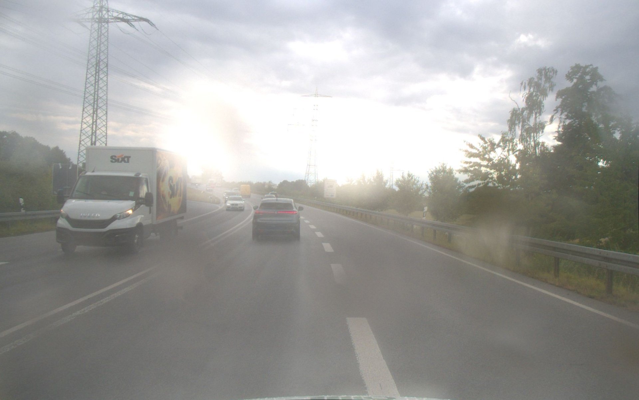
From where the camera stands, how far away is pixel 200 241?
61.8 ft

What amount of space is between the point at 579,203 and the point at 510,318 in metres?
13.6

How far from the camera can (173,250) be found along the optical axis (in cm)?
1577

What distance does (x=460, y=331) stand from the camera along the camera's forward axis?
20.8 ft

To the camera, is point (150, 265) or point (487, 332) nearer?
point (487, 332)

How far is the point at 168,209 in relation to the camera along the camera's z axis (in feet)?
57.7

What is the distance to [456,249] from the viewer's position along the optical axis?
16972mm

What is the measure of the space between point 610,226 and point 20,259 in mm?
17892

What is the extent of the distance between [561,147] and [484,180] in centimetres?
2826

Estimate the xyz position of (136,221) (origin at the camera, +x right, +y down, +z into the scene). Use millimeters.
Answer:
(-5337, 677, 15222)

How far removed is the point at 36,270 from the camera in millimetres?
11290

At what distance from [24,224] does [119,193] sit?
9.80 meters

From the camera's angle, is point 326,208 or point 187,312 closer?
point 187,312

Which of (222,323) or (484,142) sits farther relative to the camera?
(484,142)

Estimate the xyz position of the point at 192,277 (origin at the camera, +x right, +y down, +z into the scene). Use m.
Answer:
(-2.61, 1.51, 10.60)

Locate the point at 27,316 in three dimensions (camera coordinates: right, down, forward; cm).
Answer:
(-376, 145, 680)

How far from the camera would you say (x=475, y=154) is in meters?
29.6

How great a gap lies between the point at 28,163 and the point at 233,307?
27.7m

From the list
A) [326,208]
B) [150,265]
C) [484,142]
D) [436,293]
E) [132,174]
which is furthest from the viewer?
[326,208]

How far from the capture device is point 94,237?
1487cm

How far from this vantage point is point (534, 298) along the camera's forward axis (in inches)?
338

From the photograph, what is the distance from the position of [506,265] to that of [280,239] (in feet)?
26.6

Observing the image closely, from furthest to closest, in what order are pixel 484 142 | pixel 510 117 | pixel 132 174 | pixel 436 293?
pixel 510 117 > pixel 484 142 > pixel 132 174 > pixel 436 293
